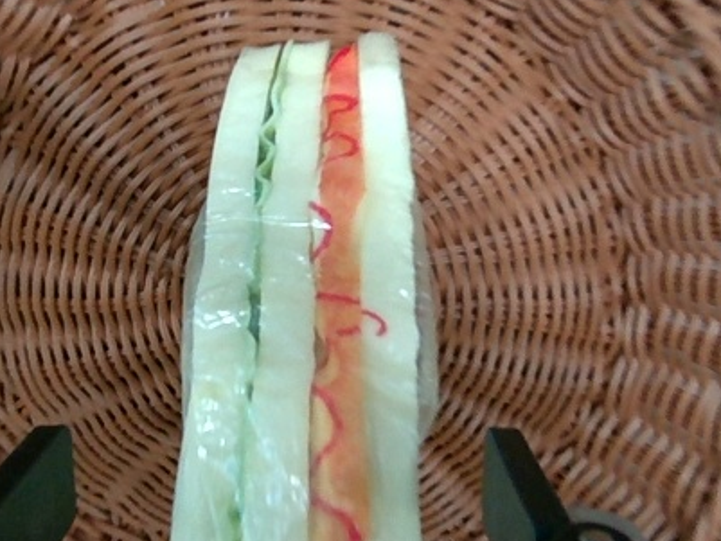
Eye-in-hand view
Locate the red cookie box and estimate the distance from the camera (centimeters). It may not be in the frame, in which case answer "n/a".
n/a
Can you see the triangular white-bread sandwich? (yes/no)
Yes
